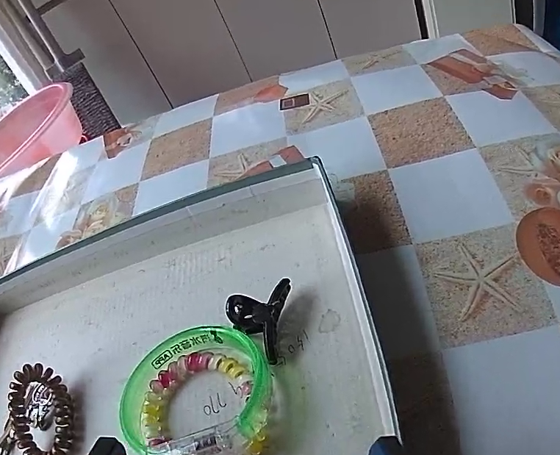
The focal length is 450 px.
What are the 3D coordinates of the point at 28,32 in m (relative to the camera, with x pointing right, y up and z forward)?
(-0.786, 0.692, 1.228)

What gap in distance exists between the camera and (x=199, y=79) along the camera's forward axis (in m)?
1.457

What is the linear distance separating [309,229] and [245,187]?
0.149 ft

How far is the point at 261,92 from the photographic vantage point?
1.344ft

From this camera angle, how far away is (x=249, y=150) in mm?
348

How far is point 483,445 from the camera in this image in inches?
6.24

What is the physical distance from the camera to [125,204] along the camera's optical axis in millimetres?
353

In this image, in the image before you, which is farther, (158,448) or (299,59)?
(299,59)

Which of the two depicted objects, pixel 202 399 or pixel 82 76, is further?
pixel 82 76

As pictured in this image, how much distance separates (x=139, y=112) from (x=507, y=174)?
1.462 metres

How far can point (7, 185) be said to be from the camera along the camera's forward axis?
47.0 centimetres

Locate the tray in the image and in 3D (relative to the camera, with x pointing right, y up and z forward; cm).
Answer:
(140, 220), at (-8.8, 0.7, 27.9)

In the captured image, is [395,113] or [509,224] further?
[395,113]

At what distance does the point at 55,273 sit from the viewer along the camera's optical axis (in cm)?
29.2

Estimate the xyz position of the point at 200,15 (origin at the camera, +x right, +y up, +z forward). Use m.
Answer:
(-0.225, 0.670, 1.284)

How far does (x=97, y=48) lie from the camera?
1.311m

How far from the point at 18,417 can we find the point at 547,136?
0.371 m

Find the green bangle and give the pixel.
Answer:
(199,396)

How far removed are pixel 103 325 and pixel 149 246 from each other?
0.059 metres
